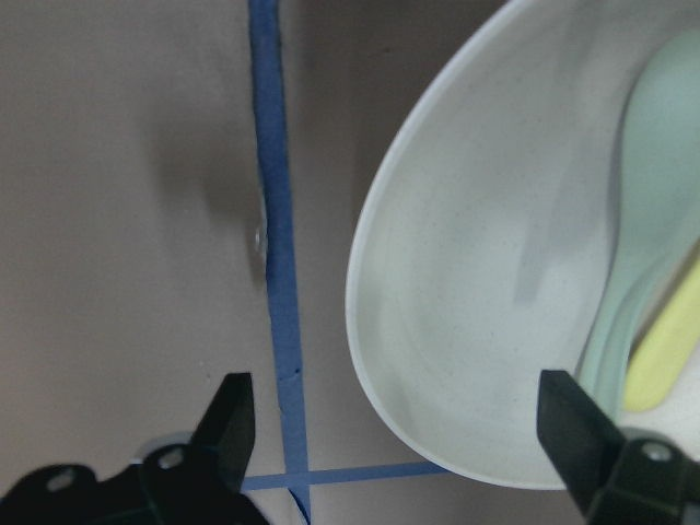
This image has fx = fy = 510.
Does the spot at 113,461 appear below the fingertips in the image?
Yes.
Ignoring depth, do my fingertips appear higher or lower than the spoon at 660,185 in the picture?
The fingertips are lower in the picture.
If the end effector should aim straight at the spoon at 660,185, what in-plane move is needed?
0.084 metres to the right and 0.061 metres up, roughly.
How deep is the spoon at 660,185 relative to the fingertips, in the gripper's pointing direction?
Roughly 0.018 metres ahead of the tips.
